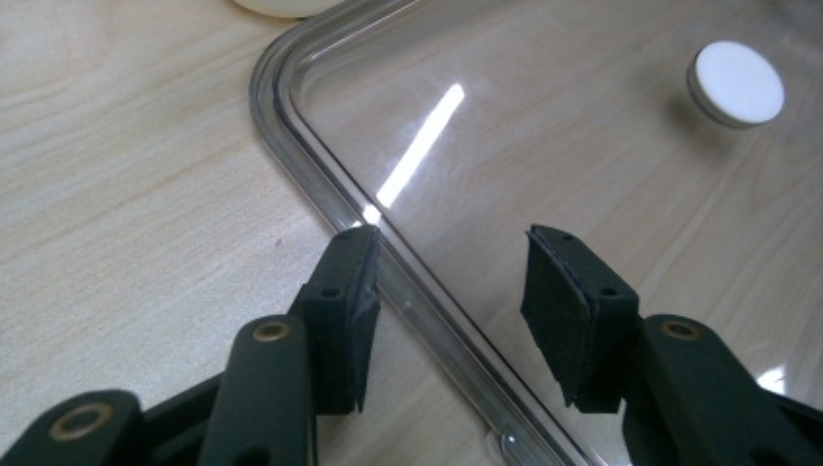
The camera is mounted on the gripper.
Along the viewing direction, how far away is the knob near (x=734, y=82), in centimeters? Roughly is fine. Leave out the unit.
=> 16
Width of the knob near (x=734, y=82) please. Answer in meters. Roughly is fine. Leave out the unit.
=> 0.04
